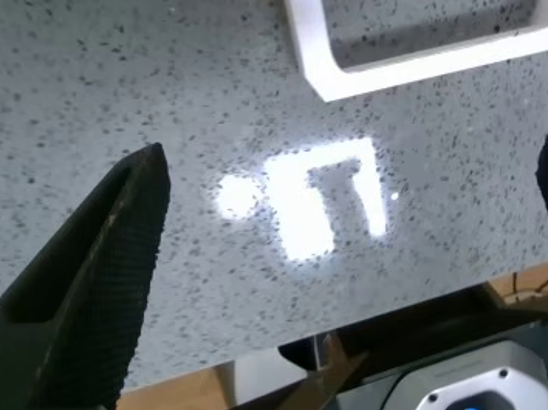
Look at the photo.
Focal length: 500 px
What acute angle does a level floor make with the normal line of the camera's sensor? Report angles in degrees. ~70 deg
